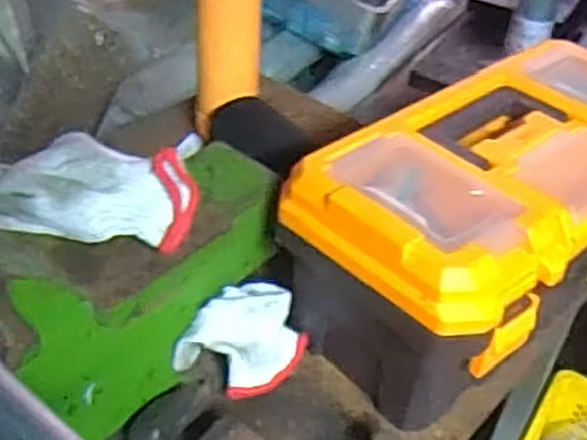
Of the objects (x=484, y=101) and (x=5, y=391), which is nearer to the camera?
(x=5, y=391)

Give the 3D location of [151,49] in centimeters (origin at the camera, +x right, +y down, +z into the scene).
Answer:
(-27.2, -32.7, 153.4)

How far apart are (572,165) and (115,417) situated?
0.421m

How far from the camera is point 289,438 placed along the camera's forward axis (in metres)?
0.649

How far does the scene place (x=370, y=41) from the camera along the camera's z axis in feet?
5.185

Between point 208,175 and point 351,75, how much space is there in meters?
0.906

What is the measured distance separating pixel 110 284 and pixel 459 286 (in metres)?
0.243

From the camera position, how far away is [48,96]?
1635 mm

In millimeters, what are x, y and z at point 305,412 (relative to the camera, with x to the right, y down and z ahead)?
(10, 164, 675)

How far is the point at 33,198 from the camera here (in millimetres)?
581

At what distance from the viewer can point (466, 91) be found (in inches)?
29.01

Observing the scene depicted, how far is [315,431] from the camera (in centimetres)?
65.8

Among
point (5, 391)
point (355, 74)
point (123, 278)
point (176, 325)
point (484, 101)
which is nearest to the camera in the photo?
point (5, 391)

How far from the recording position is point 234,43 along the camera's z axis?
35.49 inches

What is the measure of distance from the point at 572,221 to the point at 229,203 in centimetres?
27.5

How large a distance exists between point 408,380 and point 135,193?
25.7 centimetres

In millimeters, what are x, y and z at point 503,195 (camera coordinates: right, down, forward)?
(165, -19, 617)

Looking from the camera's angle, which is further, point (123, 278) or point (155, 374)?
point (155, 374)

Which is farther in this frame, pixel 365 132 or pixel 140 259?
pixel 365 132

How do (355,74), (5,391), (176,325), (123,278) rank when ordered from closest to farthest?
(5,391) < (123,278) < (176,325) < (355,74)

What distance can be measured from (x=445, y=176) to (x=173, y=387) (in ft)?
0.936

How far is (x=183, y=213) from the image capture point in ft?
1.939

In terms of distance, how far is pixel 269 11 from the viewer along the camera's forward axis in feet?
5.331
